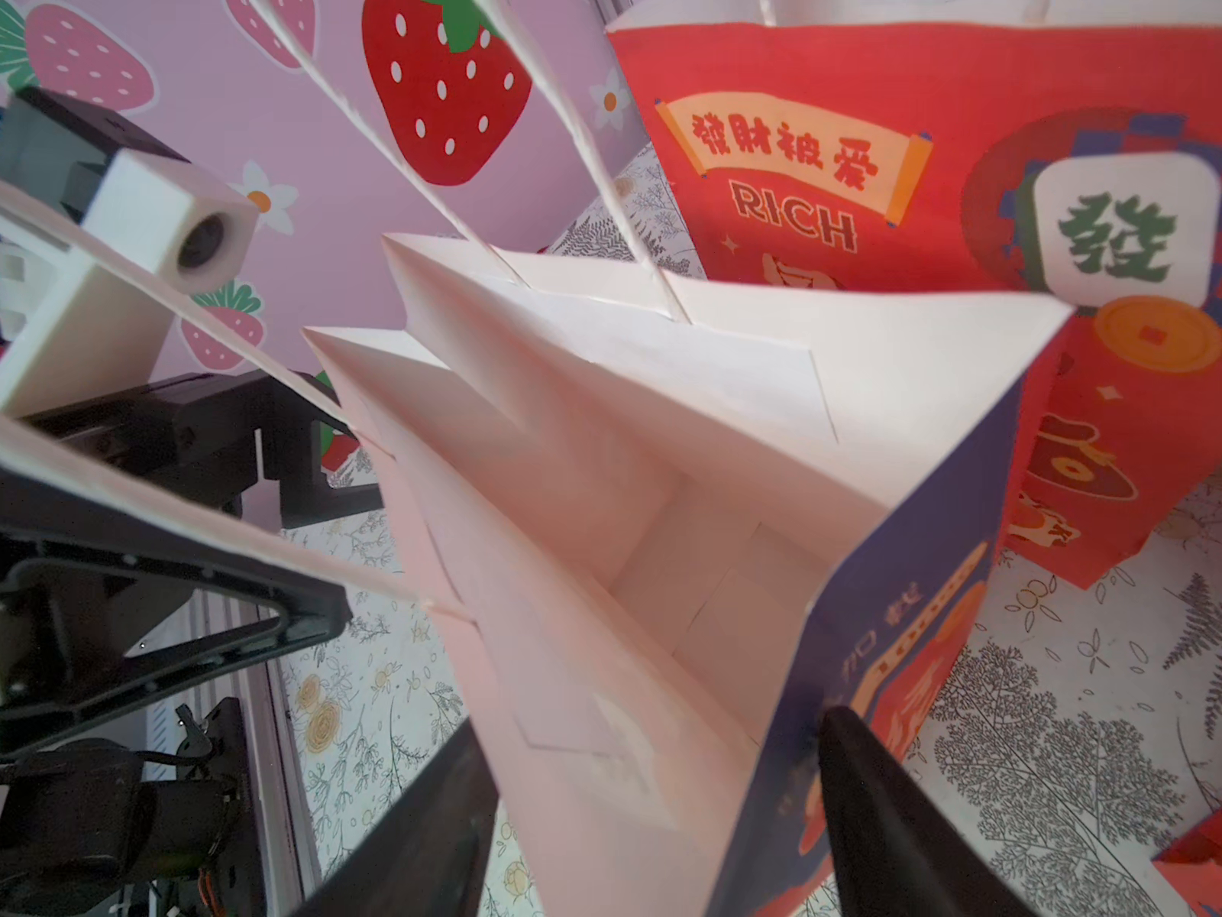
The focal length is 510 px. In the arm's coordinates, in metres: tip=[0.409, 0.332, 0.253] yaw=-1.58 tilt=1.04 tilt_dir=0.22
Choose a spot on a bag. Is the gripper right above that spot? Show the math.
Bag: pixel (1161, 173)
Spot straight below the gripper: (814, 768)
Offset right in the image ≈ 0.113 m
Offset up in the image ≈ 0.096 m
Image right, in the arm's axes = (cos(yaw), sin(yaw)) = (cos(-1.58), sin(-1.58)) = (-0.009, -1.000)
Image up, in the arm's axes = (-sin(yaw), cos(yaw)) = (1.000, -0.009)
Move = offset right · image right + offset up · image up = 0.113 · (-0.009, -1.000) + 0.096 · (1.000, -0.009) = (0.095, -0.114) m
New position = tip + move = (0.409, 0.332) + (0.095, -0.114) = (0.504, 0.218) m
Distance to move = √(0.095² + (-0.114)²) = 0.148 m
Lined up (within 0.02 m)? 0.148 ≥ 0.02, so no
